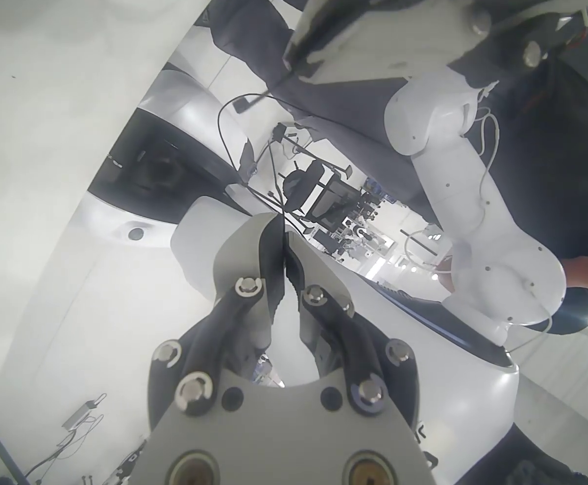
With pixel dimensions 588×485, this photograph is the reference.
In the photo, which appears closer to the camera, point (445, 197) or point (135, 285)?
point (445, 197)

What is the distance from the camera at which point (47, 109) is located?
0.544ft

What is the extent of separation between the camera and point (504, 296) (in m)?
0.326

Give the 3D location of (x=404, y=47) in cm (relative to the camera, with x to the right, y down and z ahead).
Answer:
(3.1, -5.4, 6.1)

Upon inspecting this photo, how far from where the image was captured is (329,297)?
0.288ft

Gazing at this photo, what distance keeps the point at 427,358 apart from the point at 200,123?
0.798m

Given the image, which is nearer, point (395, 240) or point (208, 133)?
point (208, 133)

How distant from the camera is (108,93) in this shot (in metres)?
0.195

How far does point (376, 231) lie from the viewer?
462.8 centimetres

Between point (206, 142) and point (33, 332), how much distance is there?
1271mm

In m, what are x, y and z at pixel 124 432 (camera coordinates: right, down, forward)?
(-2.154, 2.433, 2.783)

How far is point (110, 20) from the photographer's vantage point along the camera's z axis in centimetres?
16.2

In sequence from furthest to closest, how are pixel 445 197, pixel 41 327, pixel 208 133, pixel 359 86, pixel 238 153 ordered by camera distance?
pixel 41 327, pixel 238 153, pixel 208 133, pixel 359 86, pixel 445 197

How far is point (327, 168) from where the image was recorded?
208.2cm

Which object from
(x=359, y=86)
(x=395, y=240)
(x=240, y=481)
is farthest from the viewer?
(x=395, y=240)

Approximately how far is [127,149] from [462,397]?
922 millimetres

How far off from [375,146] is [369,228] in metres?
4.327

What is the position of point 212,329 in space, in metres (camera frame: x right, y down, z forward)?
(-0.025, 0.027, 0.073)

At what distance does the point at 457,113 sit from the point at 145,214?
2.775ft

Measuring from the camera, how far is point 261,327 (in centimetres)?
8.9

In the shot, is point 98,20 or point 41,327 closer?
point 98,20

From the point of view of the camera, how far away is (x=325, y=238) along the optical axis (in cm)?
313.7

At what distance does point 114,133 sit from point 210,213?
9.43 inches
